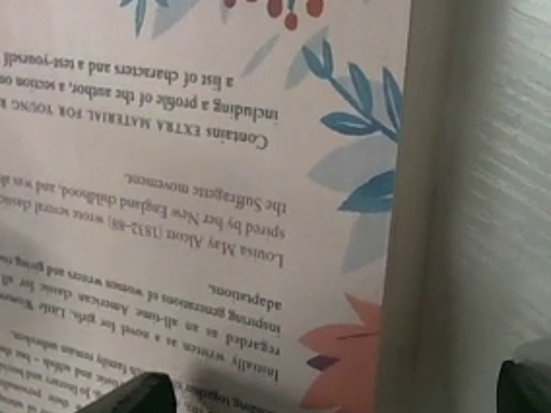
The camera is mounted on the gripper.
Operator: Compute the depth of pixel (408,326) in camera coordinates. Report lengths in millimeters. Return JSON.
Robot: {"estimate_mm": 138}
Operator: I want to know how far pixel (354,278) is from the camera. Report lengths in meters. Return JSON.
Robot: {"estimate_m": 0.13}
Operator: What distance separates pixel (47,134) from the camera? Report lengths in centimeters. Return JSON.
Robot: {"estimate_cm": 15}
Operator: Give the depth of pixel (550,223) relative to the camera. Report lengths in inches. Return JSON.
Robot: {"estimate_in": 5}
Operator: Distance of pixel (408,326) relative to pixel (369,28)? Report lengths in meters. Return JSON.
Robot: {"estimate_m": 0.05}
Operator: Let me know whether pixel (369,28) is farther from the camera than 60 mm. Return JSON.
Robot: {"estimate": true}
